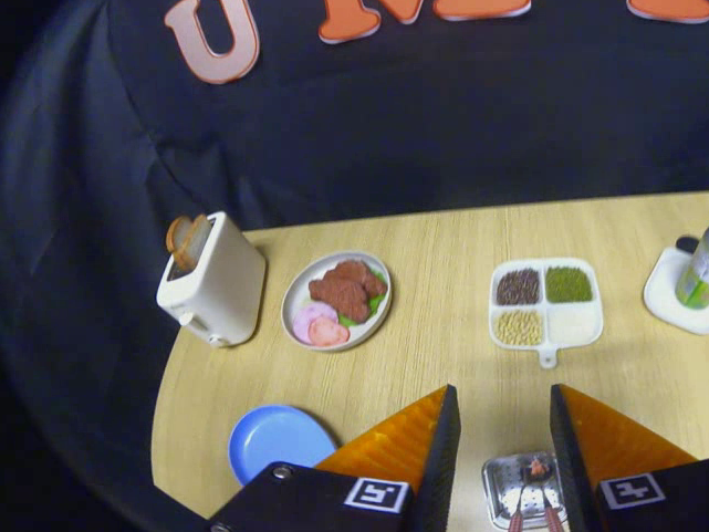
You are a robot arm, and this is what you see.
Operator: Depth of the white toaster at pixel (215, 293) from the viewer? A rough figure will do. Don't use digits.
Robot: Fifty-nine centimetres.
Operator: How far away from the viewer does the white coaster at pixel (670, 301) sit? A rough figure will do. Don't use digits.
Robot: Thirty-three centimetres.
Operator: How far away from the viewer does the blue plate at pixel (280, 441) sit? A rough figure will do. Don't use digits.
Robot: Forty-six centimetres.
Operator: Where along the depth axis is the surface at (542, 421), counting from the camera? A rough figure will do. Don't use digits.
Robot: Thirty-four centimetres.
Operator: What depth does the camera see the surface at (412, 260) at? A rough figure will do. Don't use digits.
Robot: Sixty-one centimetres.
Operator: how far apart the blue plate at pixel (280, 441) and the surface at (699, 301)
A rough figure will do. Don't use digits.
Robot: Sixty centimetres.
